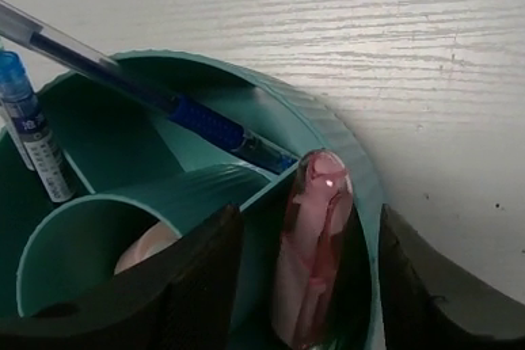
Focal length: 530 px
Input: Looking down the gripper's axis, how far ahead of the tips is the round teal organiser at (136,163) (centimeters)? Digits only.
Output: 5.1
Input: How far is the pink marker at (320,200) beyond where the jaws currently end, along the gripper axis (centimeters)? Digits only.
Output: 0.9
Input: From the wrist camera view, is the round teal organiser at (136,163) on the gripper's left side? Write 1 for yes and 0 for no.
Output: 1
